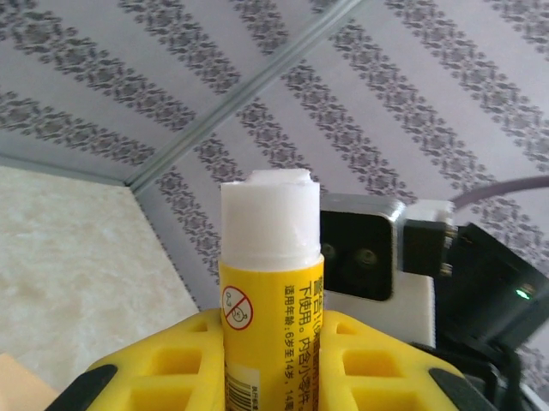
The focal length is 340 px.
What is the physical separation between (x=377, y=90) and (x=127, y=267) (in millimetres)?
619

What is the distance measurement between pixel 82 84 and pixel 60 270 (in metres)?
0.298

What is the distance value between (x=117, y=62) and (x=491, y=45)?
27.43 inches

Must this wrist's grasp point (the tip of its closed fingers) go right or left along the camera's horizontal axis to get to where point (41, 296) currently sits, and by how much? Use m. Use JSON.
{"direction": "left", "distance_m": 0.302}

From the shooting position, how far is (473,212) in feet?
2.122

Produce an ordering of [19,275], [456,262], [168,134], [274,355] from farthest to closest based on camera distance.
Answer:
[168,134] → [19,275] → [456,262] → [274,355]

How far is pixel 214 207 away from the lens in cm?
80.9

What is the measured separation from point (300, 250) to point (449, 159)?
695 mm

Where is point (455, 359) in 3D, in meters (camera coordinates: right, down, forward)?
(0.083, 0.067, 0.149)

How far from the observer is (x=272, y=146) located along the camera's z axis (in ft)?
2.546

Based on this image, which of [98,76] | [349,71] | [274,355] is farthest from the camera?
[349,71]

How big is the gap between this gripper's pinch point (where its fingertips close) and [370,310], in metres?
0.088

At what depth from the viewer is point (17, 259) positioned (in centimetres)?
44.7

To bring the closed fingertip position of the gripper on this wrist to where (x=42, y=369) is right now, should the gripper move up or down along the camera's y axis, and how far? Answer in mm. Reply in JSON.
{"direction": "down", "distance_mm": 153}

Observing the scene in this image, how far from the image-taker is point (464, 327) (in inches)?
7.62

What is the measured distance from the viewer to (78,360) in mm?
431

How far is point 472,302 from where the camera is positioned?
191 millimetres

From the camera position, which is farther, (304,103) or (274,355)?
(304,103)

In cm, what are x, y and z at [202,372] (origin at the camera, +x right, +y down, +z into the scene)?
(-1.2, 3.1, 6.3)

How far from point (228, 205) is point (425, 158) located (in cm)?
69.2

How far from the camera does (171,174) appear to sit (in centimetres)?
84.7

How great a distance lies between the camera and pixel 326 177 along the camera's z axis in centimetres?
73.6

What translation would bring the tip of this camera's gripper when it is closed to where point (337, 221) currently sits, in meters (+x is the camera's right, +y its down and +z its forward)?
(0.029, -0.029, 0.051)

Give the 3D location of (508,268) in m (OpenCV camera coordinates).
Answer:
(0.132, 0.033, 0.184)

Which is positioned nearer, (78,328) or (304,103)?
(78,328)

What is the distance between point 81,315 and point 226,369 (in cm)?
48.6

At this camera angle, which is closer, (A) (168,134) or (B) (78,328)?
(B) (78,328)
